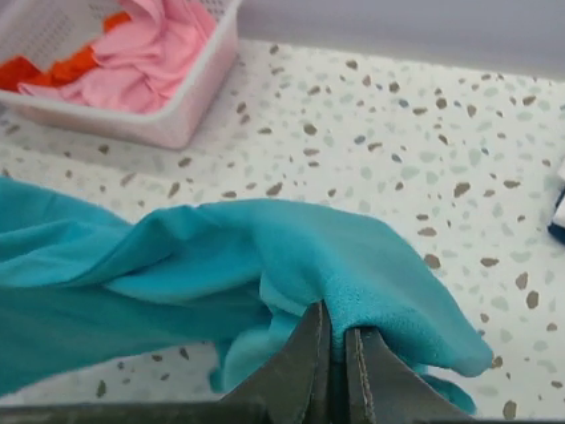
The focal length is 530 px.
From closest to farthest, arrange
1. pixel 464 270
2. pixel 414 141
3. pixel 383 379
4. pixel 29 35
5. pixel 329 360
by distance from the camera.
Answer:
pixel 383 379
pixel 329 360
pixel 464 270
pixel 414 141
pixel 29 35

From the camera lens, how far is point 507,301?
51.9cm

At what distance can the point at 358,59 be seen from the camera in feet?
2.49

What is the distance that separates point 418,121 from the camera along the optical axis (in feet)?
2.21

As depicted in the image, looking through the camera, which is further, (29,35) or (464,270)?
(29,35)

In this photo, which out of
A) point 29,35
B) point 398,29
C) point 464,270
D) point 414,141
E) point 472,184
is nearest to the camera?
point 464,270

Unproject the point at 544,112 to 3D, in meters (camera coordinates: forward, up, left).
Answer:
(0.635, 0.127, -0.330)

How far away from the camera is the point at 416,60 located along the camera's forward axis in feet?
2.41

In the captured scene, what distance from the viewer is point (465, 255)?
0.56 meters

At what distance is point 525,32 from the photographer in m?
0.66

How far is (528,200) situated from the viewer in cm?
57.5

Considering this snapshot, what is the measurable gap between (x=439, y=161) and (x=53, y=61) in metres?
0.61

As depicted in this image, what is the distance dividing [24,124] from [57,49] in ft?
0.42

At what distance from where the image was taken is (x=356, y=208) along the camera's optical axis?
62.4 cm

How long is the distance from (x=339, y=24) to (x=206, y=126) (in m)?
0.24

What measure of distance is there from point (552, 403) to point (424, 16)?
20.16 inches

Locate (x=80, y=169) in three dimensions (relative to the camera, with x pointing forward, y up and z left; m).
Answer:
(0.764, 0.057, 0.277)

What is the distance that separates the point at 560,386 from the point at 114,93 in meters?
0.64

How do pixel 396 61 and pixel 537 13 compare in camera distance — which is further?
pixel 396 61

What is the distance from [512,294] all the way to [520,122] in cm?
23.6

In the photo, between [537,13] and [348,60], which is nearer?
[537,13]

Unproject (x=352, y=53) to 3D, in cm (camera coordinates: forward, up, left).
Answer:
(76.6, 22.8, -10.3)

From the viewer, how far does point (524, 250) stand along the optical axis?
54.4 cm
